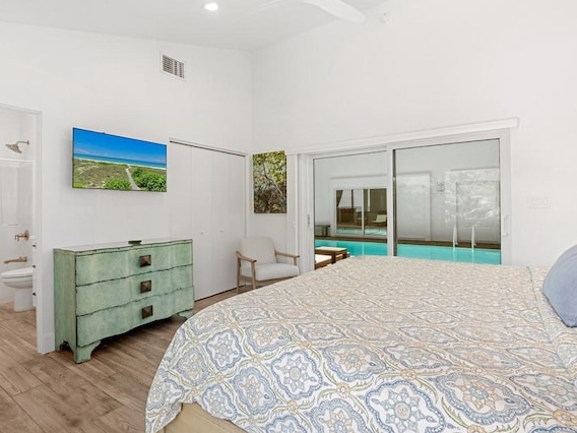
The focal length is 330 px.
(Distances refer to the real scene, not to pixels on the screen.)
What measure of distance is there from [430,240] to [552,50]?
2.06 meters

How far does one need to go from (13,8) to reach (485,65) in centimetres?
406

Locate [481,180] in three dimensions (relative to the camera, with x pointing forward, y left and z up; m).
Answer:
(3.38, -1.98, 0.37)

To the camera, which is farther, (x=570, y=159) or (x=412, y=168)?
(x=412, y=168)

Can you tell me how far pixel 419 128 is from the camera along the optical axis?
3.57 metres

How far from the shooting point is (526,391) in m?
0.84

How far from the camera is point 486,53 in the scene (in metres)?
3.20

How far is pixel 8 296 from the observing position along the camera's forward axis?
170 inches

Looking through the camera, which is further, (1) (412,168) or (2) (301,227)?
(2) (301,227)

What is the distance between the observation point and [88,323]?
2.70 m

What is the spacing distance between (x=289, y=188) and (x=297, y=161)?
0.39 metres

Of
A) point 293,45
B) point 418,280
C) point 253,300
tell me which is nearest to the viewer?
point 253,300

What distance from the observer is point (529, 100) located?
3.00 meters

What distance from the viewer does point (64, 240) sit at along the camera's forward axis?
2976 mm

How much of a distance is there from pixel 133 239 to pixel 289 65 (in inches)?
119

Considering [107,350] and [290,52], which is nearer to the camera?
[107,350]

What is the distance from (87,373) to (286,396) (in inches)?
82.1

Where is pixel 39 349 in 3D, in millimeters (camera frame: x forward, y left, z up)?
(2827, 2115, -1124)

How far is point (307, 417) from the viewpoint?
1074 millimetres

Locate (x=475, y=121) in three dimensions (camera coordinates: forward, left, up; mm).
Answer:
(3251, -1856, 941)

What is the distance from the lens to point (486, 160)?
3.35m

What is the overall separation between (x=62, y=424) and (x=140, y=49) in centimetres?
343

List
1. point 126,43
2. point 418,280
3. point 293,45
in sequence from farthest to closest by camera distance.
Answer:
1. point 293,45
2. point 126,43
3. point 418,280
